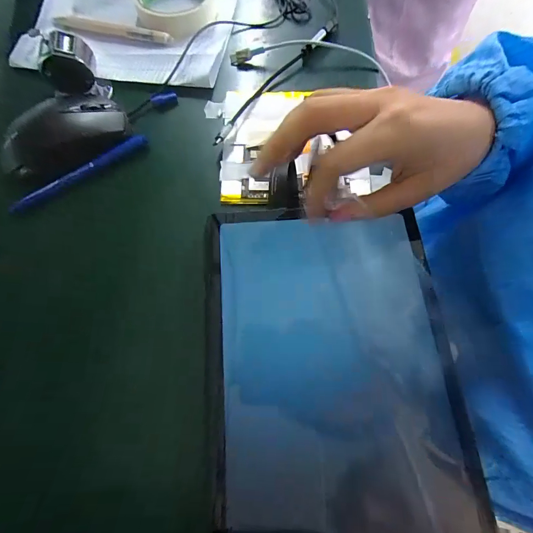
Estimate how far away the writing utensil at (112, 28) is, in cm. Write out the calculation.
Opposite edges: (54, 18), (171, 41)
Physical size parallel to the image plane: about 12.8 cm
Size in pixels = sqrt((171 - 54)^2 + (41 - 18)^2) = 119 px
Focal length: about 320 px
Distance = focal length * physical size / size in pixels = 320 * 12.8 / 119 = 34.4 cm
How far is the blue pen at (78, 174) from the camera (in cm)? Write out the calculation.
Opposite edges: (12, 213), (146, 138)
Physical size parallel to the image plane: about 13.4 cm
Size in pixels = sqrt((146 - 12)^2 + (213 - 138)^2) = 154 px
Distance = focal length * physical size / size in pixels = 320 * 13.4 / 154 = 27.8 cm
